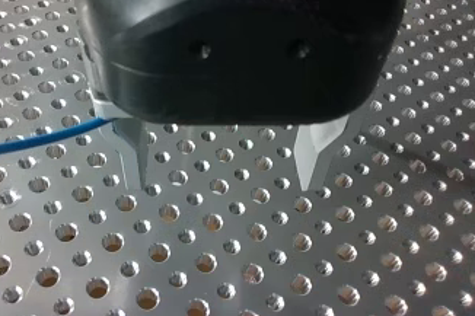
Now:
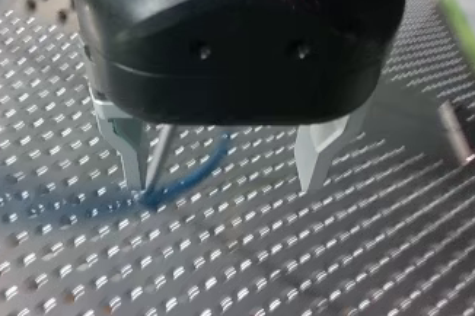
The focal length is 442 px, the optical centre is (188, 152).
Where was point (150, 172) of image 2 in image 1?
hidden
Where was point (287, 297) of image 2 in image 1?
[375, 165]
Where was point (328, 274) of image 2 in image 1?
[422, 138]
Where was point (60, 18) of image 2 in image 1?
out of view
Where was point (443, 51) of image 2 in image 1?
out of view
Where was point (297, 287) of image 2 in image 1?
[386, 154]
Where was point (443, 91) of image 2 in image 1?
out of view
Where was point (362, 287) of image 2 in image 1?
[463, 150]
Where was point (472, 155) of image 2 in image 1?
out of view
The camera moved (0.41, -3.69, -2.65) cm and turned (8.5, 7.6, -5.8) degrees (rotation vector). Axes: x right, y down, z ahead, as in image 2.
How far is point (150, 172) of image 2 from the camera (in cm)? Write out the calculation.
Same point in image 1: hidden, so can't triangulate
Depth by eye ≈ 27.5 cm
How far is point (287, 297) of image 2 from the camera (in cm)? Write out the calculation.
Same point in image 1: (375, 165)
Lens distortion: small
Without the rotation = (375, 165) rotated by (-8.5, -7.6, 5.8) degrees = (306, 245)
Disparity in y = 245 − 297 = -52 px
Pixels from centre = 245 − 152 = 93 px
Depth = (focal length × move down − pixels from centre × move ahead) ÷ disparity = (442 × (-3.69) − 93 × (-2.65)) ÷ (-52) = (-1630.98 − (-246.45)) ÷ (-52) = -1384.53 ÷ (-52) = 26.6 cm
